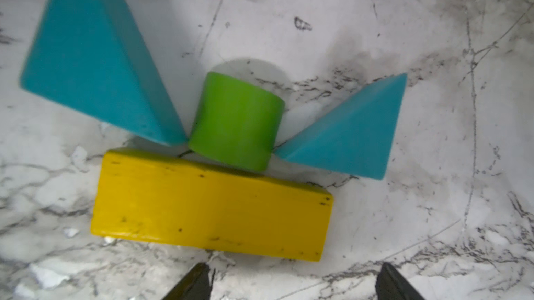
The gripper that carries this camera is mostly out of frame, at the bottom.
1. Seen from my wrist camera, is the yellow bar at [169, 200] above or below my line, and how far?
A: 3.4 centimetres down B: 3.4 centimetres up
B: 3.4 centimetres up
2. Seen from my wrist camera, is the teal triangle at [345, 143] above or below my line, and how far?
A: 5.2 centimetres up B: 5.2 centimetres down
A: 5.2 centimetres up
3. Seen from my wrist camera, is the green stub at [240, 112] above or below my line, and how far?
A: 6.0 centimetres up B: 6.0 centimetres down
A: 6.0 centimetres up
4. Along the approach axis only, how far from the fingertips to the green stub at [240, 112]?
2.2 centimetres
